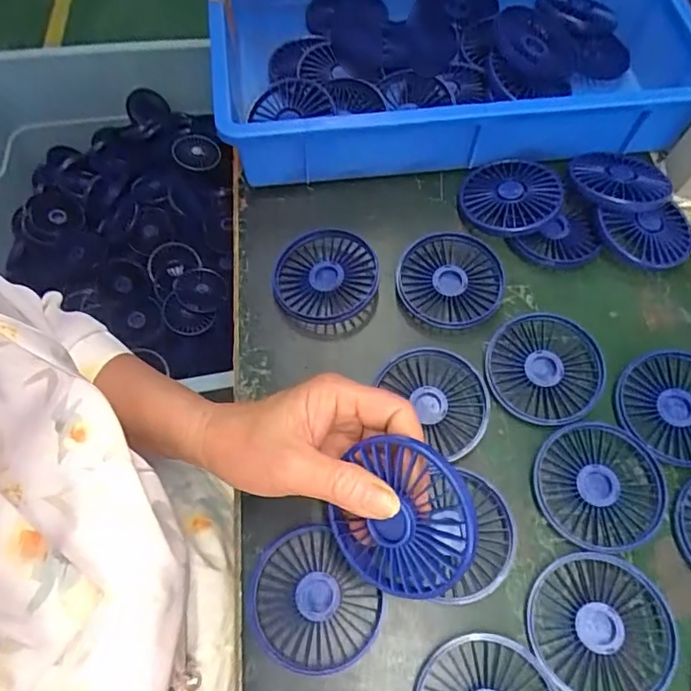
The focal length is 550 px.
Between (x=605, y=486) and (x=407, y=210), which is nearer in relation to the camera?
(x=605, y=486)

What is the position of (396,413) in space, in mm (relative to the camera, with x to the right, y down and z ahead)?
(29, 38, 305)

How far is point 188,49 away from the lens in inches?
41.15

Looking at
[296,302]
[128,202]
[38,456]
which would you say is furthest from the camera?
[128,202]

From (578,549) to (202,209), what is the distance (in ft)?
2.734

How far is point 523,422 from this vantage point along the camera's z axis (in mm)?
414

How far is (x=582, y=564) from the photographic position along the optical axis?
1.207ft

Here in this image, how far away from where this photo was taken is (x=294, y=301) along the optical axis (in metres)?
0.461

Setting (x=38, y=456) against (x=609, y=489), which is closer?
(x=38, y=456)

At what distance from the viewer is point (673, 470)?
0.397m

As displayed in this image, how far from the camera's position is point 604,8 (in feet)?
1.904

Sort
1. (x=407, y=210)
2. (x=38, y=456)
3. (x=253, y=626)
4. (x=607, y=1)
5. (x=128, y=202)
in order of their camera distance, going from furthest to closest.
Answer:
(x=128, y=202) → (x=607, y=1) → (x=407, y=210) → (x=253, y=626) → (x=38, y=456)

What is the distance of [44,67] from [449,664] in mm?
1352

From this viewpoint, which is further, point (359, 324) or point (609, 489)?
point (359, 324)

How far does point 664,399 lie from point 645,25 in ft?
1.476

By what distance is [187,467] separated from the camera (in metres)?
0.438

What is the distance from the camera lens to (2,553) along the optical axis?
0.689 feet

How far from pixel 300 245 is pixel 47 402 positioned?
0.885 ft

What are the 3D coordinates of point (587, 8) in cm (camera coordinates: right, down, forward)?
(26.3, -36.6, 59.5)

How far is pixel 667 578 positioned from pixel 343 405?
26.1 cm

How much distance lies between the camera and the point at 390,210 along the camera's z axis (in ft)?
1.662

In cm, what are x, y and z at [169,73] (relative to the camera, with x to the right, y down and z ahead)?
(-35.0, -54.1, 108.8)

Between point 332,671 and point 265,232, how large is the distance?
341 mm
